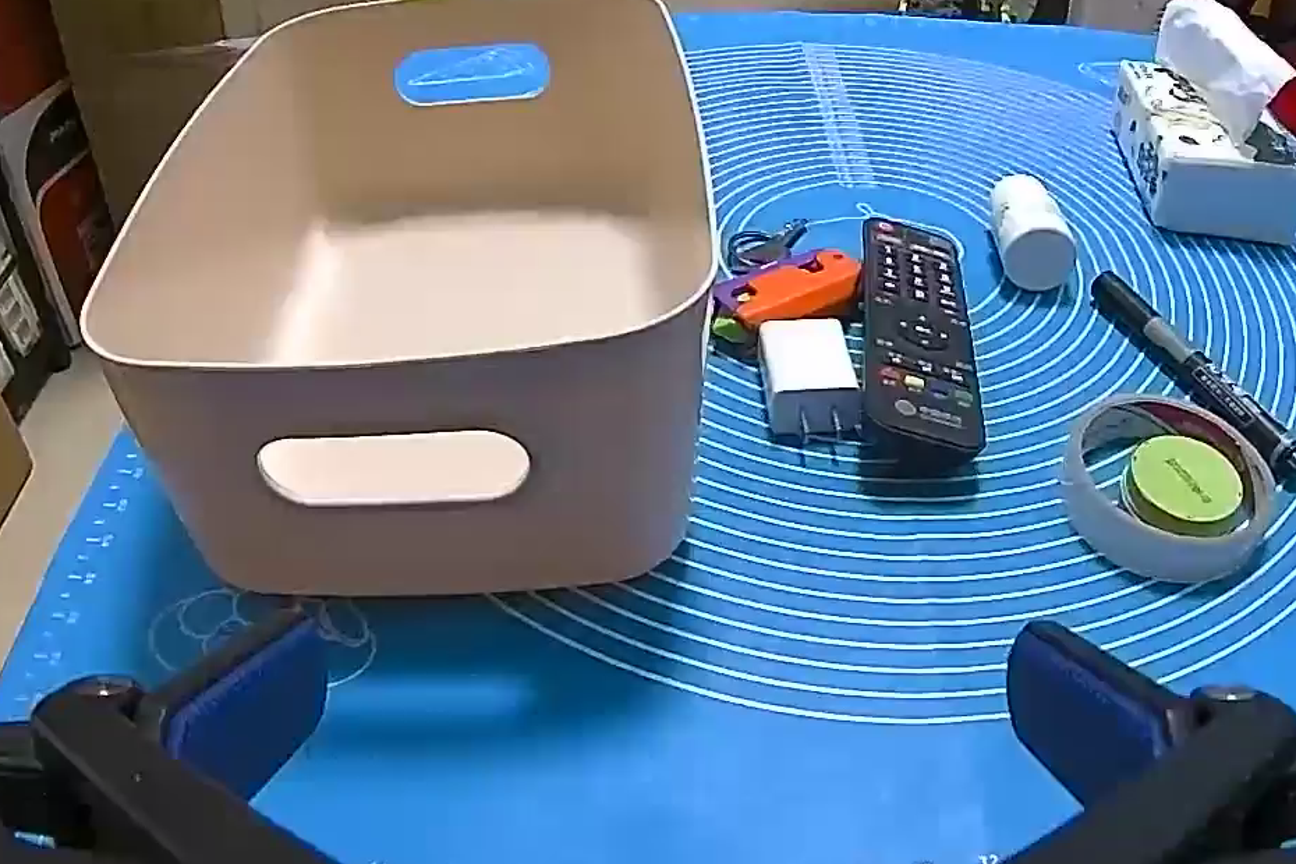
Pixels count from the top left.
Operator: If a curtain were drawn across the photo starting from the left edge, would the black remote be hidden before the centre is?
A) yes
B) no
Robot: B) no
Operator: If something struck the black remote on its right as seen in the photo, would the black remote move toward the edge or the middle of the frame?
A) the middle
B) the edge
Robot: A) the middle
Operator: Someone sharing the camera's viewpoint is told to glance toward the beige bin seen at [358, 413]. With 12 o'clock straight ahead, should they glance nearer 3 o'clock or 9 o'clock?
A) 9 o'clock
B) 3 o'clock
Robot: A) 9 o'clock
